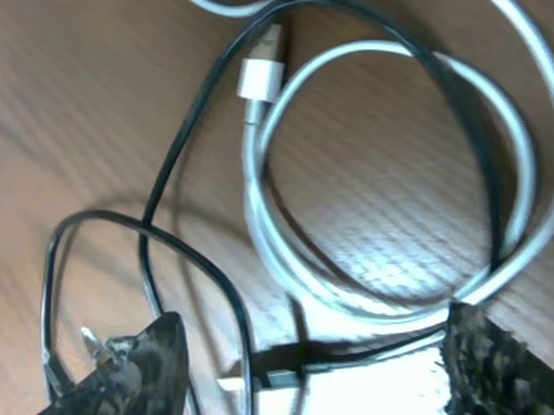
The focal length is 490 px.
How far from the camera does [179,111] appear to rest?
193 mm

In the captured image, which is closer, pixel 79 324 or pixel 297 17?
pixel 297 17

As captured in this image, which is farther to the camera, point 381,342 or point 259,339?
point 259,339

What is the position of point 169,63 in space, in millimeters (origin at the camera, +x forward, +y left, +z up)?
(193, 42, 57)

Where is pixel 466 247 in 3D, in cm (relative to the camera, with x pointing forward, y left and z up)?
(13.6, -5.4, -1.1)

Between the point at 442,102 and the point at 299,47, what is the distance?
0.171ft

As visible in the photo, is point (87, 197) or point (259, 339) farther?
point (87, 197)

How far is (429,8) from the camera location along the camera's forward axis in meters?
0.134

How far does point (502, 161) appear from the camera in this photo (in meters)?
0.128

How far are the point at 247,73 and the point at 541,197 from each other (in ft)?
0.328

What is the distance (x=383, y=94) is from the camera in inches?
5.72

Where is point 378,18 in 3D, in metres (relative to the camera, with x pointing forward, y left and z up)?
(0.140, -0.030, 0.056)

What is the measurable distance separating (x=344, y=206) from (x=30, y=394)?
0.222 metres

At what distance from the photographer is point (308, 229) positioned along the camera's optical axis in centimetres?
16.5

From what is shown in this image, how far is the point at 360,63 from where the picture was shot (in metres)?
0.148

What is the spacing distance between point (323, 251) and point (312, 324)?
2.6 centimetres

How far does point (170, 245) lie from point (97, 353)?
8.1 cm

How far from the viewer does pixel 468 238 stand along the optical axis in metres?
0.136

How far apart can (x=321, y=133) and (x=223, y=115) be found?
0.042 meters

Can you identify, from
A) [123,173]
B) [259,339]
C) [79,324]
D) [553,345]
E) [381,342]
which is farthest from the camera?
[79,324]

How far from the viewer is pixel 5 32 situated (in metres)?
0.254

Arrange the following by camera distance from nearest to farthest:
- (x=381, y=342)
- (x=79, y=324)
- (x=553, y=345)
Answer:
(x=553, y=345)
(x=381, y=342)
(x=79, y=324)

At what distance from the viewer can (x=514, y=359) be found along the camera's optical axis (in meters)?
0.071
